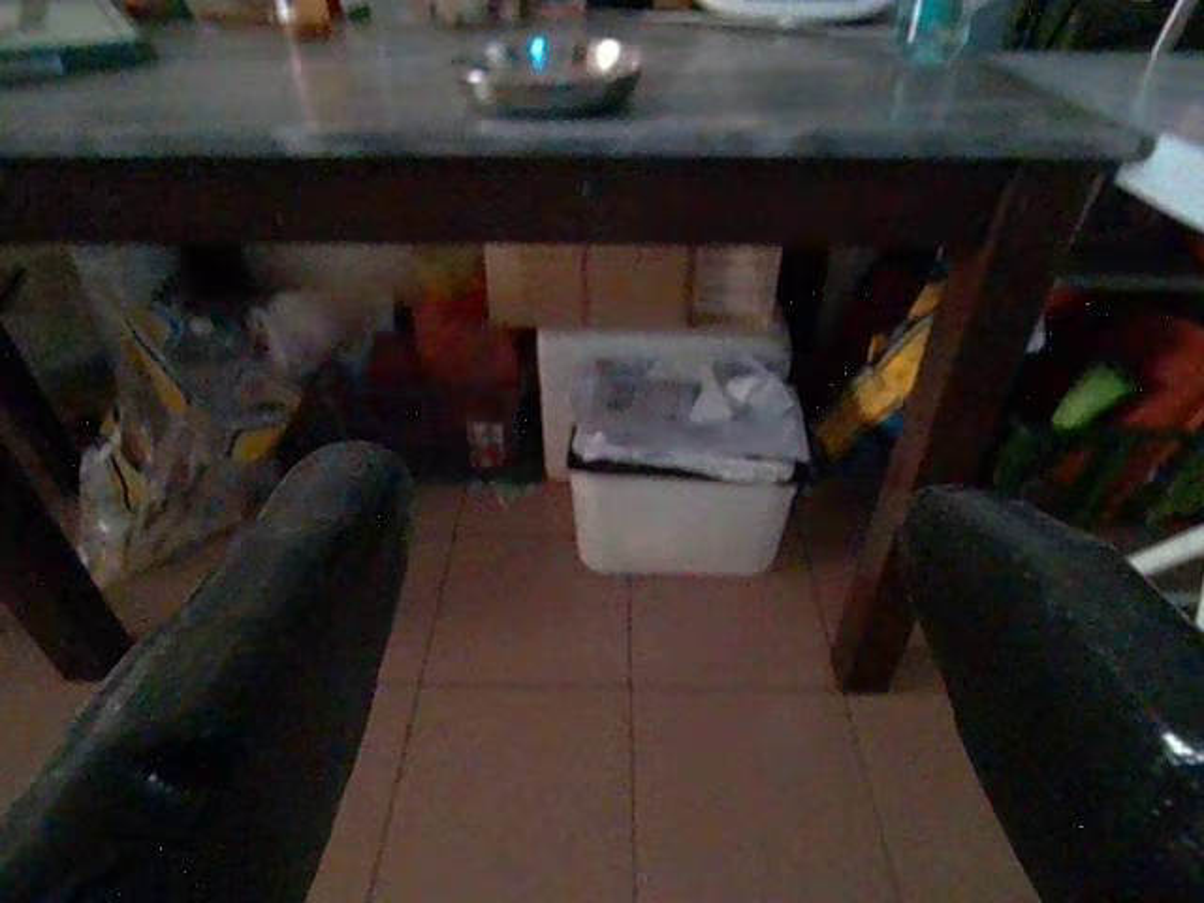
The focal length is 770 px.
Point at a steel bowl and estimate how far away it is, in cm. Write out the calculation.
Position in the image: (512, 85)
Edge pixels: (463, 71), (638, 78)
Size in pixels = sqrt((638 - 463)^2 + (78 - 71)^2) = 175 px
Physical size ≈ 12.7 cm
Depth = focal length * physical size / size in pixels = 770 * 12.7 / 175 = 55.9 cm
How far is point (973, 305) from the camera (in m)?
0.62
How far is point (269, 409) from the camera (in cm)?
112.4
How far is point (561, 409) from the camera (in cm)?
116.5
